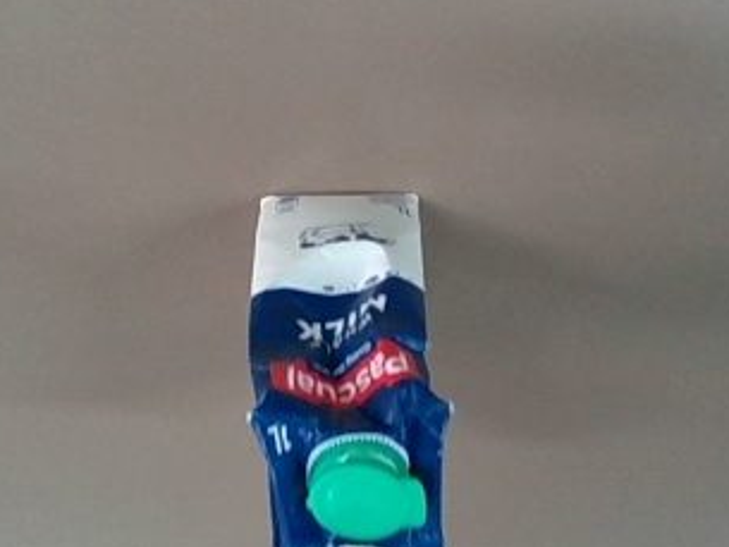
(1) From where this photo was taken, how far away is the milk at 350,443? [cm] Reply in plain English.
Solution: Its depth is about 27.4 cm.
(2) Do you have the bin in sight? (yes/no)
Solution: no
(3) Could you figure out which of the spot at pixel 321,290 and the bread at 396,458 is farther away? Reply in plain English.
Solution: I can't tell, because I don't see any bread.
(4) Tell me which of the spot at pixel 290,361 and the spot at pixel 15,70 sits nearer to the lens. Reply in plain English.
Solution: Closer: the spot at pixel 290,361
